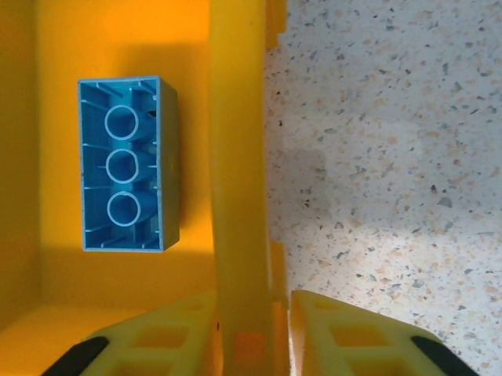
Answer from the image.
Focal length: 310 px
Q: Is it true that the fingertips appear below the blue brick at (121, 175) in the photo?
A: yes
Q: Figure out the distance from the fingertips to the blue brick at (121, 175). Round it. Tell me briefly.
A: roughly 7 centimeters
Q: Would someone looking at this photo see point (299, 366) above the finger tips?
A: no
